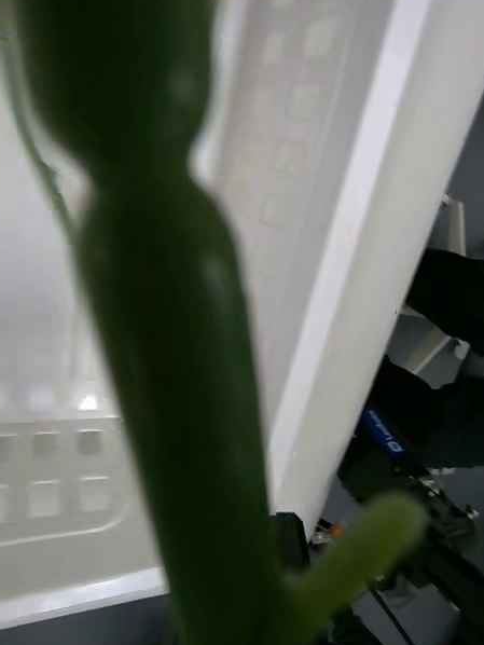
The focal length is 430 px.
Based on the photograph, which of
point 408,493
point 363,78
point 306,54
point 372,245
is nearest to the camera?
point 363,78

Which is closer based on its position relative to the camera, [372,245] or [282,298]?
[282,298]

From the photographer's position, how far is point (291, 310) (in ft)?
0.65

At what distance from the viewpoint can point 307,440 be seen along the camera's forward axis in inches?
15.85

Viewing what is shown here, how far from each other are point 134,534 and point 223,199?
0.19 m

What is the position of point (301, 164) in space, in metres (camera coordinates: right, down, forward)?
(0.027, -0.072, 0.191)

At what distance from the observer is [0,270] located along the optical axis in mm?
223

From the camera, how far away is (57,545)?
0.674 ft

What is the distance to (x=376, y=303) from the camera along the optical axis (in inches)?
14.46

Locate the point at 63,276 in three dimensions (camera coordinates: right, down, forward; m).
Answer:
(-0.101, -0.026, 0.237)

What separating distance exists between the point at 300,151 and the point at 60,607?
233 mm

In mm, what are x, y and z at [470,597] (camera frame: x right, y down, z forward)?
(166, 199, 310)

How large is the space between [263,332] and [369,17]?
140 millimetres

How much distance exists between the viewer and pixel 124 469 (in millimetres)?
255

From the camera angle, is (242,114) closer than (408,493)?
Yes

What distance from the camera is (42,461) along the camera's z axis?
0.25 metres

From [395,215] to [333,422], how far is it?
20.0cm

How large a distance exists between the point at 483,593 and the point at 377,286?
0.24 m

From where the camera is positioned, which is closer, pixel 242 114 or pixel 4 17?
pixel 4 17

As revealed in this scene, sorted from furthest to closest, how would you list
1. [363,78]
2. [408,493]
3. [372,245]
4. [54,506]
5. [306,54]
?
[408,493] → [372,245] → [54,506] → [306,54] → [363,78]

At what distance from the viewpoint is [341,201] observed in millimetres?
172

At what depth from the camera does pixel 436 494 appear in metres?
0.40

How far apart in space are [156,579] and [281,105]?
0.24 m
